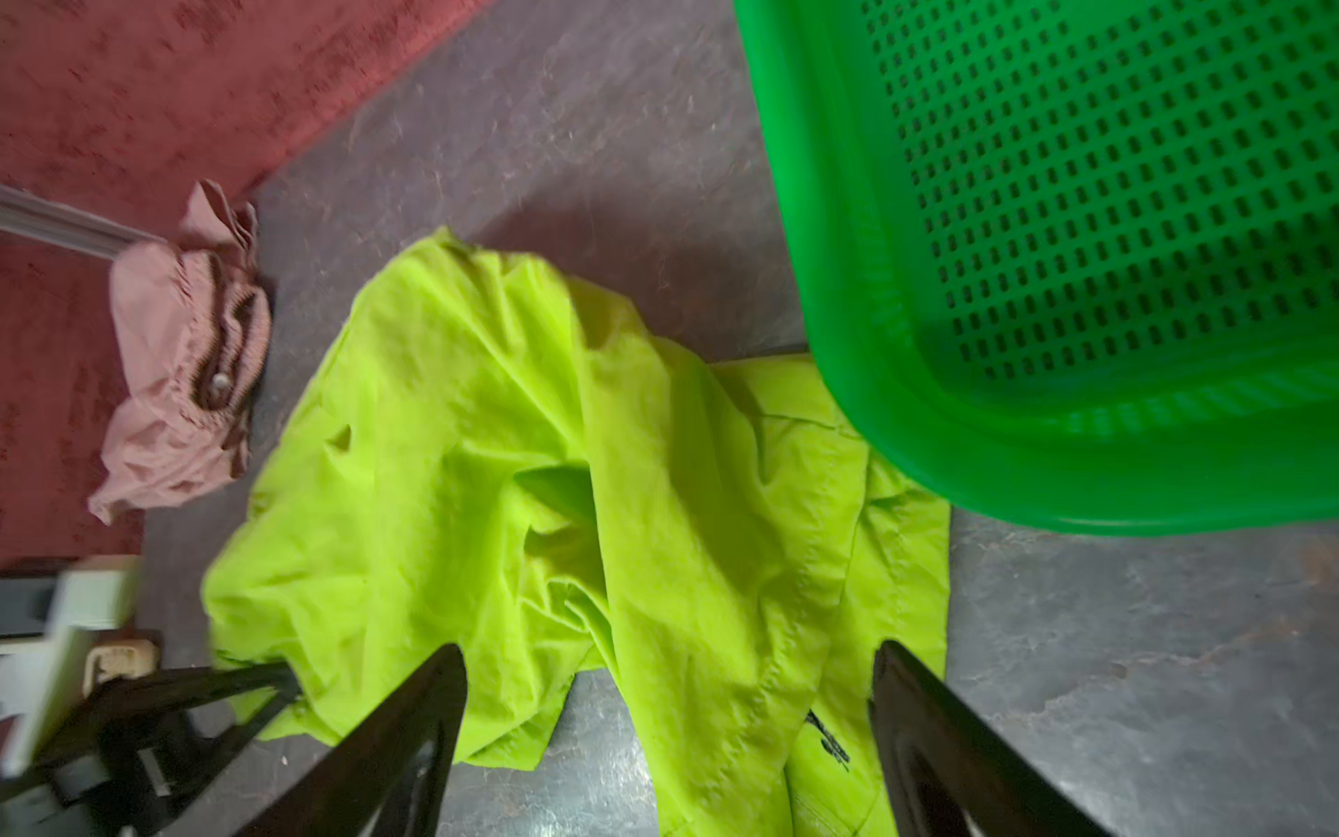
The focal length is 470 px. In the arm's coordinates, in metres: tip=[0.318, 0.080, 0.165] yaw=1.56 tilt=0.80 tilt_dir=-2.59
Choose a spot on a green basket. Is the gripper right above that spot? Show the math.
Green basket: at (1057, 176)
Where the gripper would land: (801, 577)
Gap right in the picture ≈ 0.112 m
Gap up in the picture ≈ 0.153 m
Picture right, in the arm's axes = (cos(yaw), sin(yaw)) = (cos(1.56), sin(1.56)) = (0.011, 1.000)
Picture up, in the arm's axes = (-sin(yaw), cos(yaw)) = (-1.000, 0.011)
Move = gap right × picture right + gap up × picture up = 0.112 × (0.011, 1.000) + 0.153 × (-1.000, 0.011) = (-0.152, 0.114) m
Target = tip + move = (0.318, 0.080) + (-0.152, 0.114) = (0.166, 0.194) m
Distance to move = √((-0.152)² + 0.114²) = 0.190 m
Lined up (within 0.02 m)? 0.190 ≥ 0.02, so no
